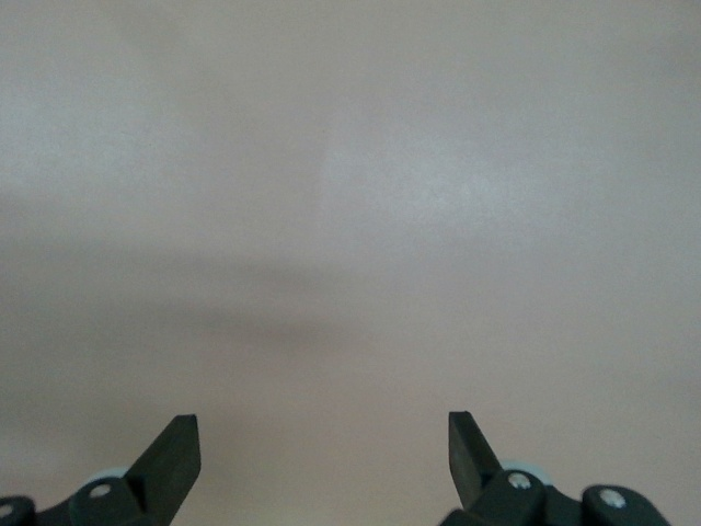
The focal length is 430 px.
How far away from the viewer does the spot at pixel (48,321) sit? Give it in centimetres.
63.6 centimetres
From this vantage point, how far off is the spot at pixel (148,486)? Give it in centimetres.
11.5 centimetres
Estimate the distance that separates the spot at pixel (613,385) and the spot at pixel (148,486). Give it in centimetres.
66.3 centimetres
